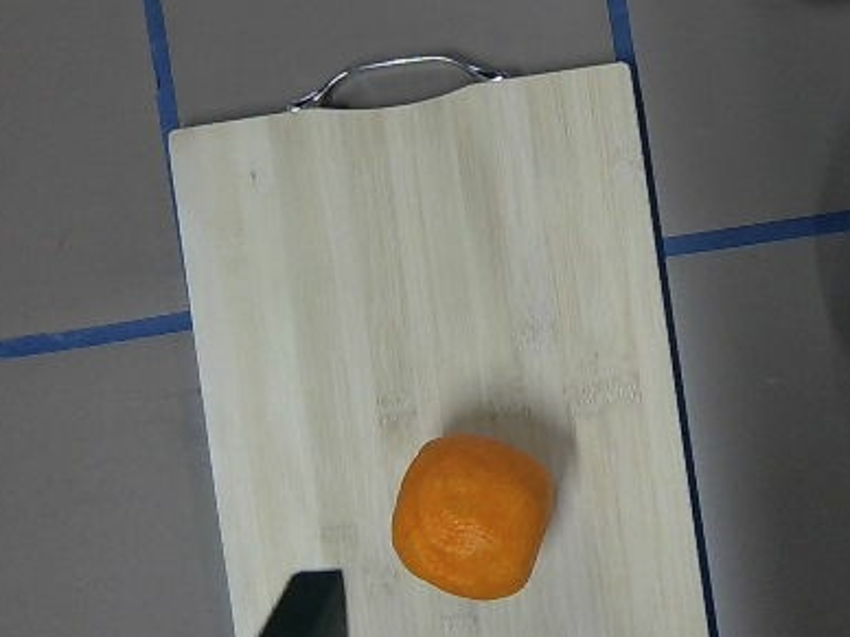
the orange real width ... 7.1 centimetres.
